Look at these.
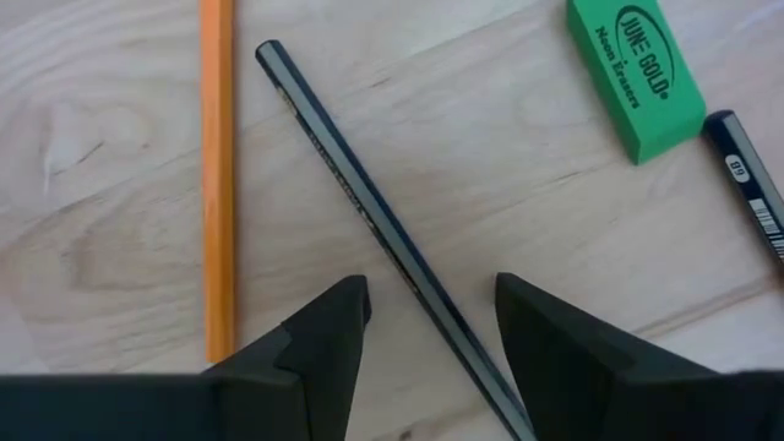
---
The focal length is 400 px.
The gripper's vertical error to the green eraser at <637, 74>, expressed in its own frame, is 6 cm up.
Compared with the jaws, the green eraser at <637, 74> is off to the right.
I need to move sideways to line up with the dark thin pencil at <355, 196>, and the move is 2 cm to the left.
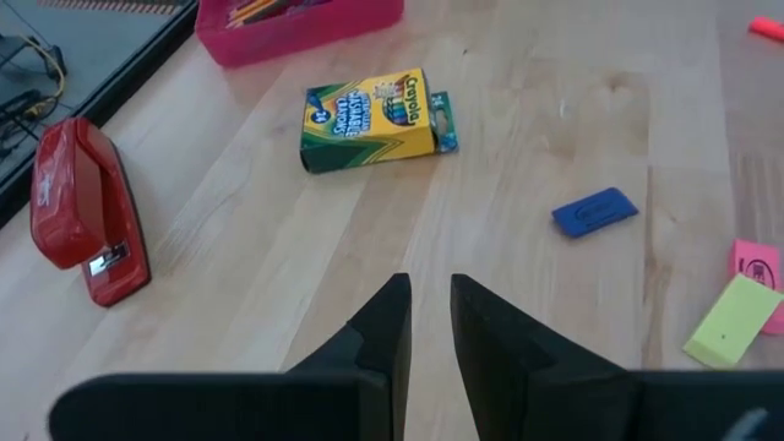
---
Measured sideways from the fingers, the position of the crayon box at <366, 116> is 3 cm to the left.
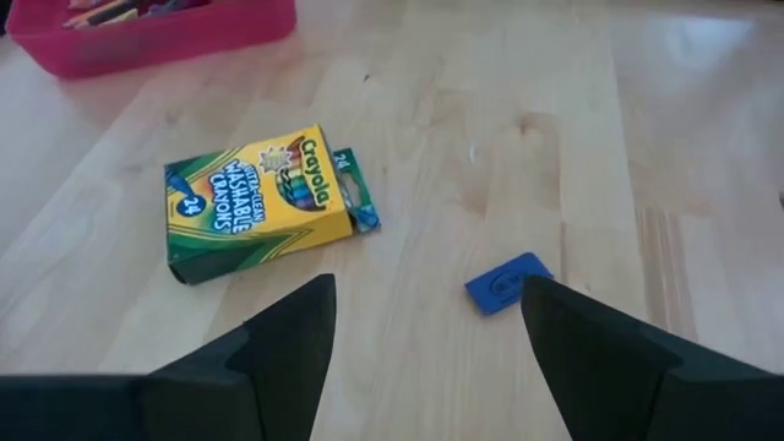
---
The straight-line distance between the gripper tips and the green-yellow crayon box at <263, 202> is 15 cm.
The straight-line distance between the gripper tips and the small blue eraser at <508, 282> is 12 cm.
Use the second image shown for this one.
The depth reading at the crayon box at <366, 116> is 30 cm.
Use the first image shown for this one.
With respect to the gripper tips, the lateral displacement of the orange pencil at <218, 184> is 5 cm to the left.
